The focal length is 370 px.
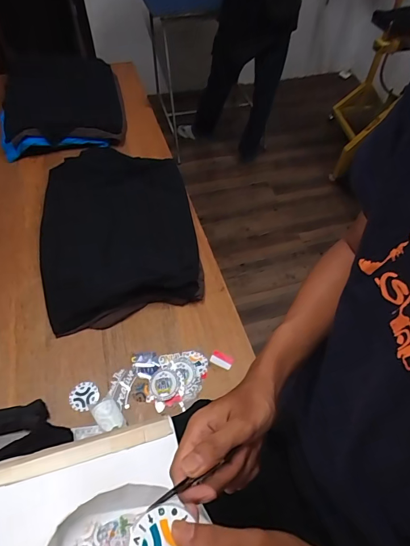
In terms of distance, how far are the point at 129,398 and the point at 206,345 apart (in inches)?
7.37

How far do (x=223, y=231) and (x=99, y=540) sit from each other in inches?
68.03

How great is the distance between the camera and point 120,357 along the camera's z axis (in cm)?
77.0

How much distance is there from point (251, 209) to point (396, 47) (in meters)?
1.071

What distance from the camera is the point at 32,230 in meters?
0.992

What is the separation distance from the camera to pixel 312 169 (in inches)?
97.12

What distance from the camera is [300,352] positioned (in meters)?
0.412

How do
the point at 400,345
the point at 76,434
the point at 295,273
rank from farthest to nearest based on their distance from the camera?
the point at 295,273 → the point at 76,434 → the point at 400,345

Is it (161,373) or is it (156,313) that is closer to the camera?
(161,373)

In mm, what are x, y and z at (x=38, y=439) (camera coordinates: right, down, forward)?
(-295, 295, 670)

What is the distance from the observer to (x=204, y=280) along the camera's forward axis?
0.894 m

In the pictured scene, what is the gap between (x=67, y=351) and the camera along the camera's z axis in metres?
0.777

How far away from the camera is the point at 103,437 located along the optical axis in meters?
0.539

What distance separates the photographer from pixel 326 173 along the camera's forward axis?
244.5 centimetres

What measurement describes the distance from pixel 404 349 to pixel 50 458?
0.478 metres

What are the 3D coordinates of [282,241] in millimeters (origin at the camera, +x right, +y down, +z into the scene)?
(442, -179, 2065)

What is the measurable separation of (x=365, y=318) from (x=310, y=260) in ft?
5.449

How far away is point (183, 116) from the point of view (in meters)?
2.549

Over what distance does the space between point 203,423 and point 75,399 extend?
0.477 m

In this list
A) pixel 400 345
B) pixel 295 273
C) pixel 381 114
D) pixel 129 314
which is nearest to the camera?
pixel 400 345

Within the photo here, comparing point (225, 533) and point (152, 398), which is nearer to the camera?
point (225, 533)

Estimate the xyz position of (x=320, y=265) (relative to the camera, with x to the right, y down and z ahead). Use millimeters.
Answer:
(152, -10, 476)
